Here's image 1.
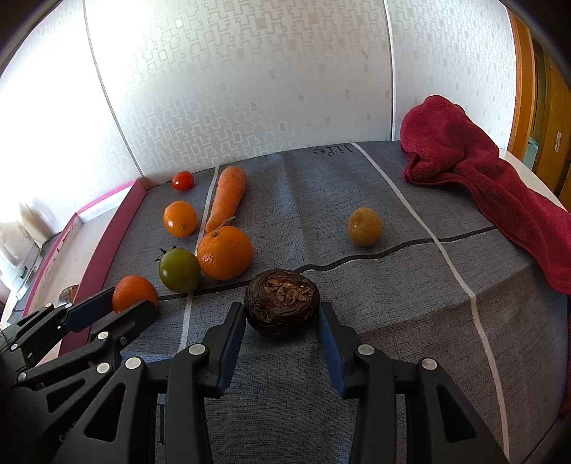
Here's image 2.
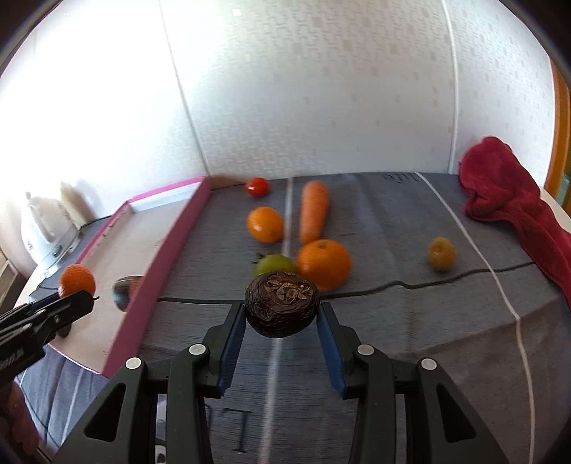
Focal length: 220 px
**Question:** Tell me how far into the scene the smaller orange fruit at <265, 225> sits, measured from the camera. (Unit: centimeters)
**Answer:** 19.9

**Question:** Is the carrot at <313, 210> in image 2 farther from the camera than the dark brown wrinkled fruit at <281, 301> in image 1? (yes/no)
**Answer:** yes

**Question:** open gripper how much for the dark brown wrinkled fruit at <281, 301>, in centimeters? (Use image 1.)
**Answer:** 4.1

